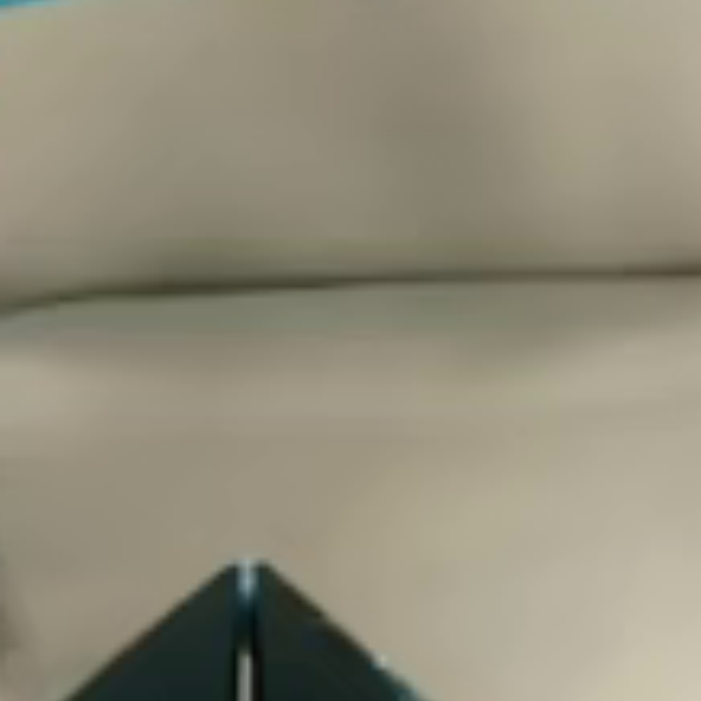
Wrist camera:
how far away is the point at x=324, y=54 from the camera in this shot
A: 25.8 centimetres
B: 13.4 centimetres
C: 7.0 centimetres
A
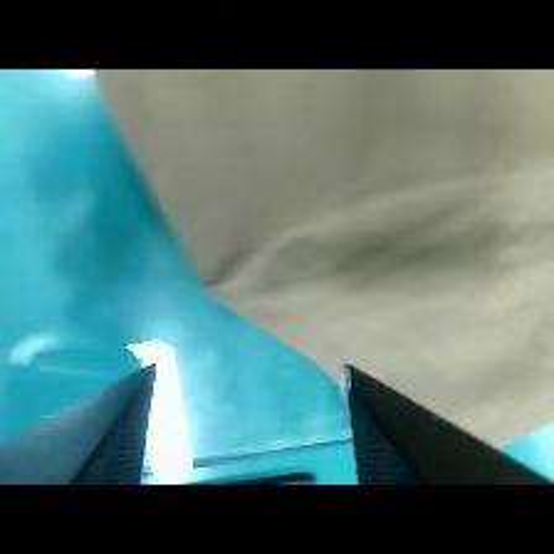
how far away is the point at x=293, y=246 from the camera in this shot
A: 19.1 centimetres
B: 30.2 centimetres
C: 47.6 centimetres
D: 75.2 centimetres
A
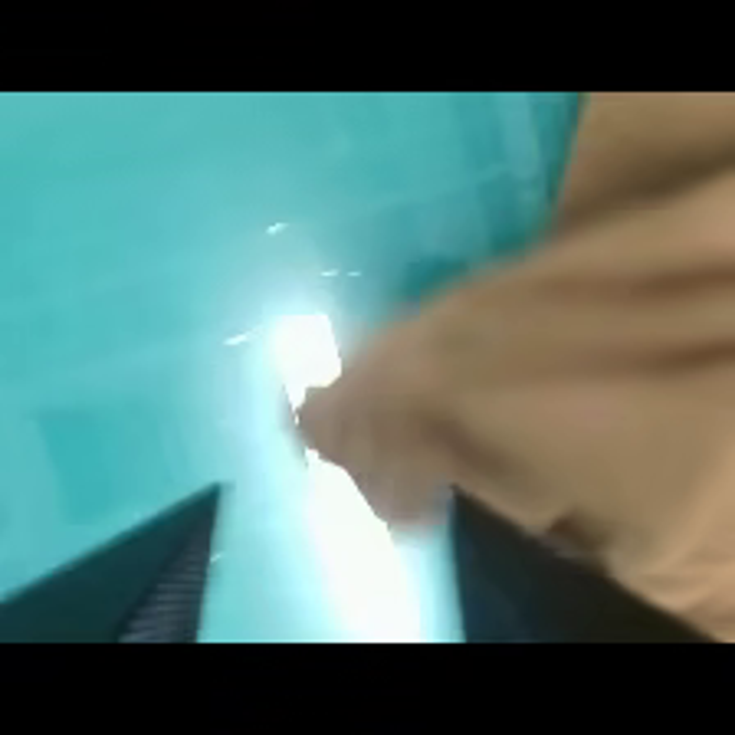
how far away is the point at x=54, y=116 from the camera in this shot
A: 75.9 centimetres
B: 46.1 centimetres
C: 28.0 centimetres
C
